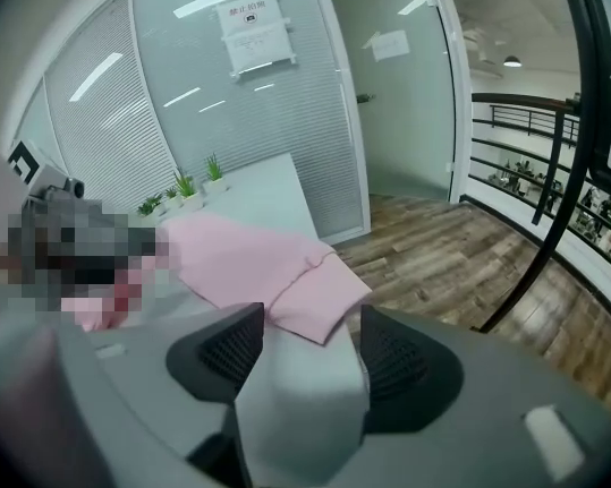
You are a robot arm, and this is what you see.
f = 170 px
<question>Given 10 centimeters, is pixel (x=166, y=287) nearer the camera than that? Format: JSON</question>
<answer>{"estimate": false}</answer>
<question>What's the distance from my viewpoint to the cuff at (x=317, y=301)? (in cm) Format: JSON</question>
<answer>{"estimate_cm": 13.7}</answer>
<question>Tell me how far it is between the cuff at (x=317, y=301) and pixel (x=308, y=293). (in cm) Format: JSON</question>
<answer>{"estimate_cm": 1.2}</answer>
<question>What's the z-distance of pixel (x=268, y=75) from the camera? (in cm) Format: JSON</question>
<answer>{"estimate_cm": 63.8}</answer>
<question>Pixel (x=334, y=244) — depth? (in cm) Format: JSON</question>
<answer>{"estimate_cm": 133.9}</answer>
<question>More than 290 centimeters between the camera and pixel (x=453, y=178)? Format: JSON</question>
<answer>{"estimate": false}</answer>
